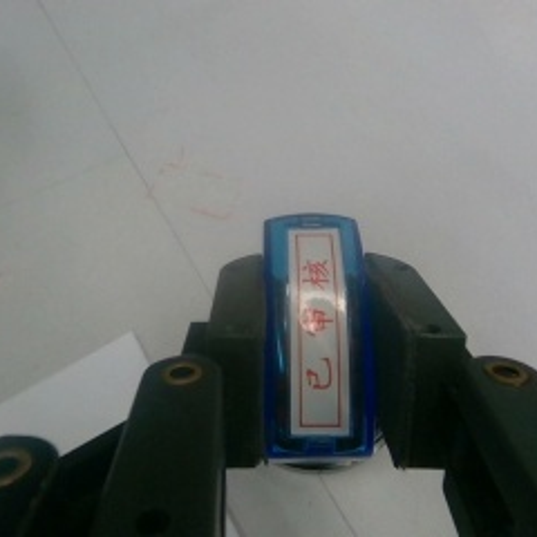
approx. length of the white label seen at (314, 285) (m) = 0.04
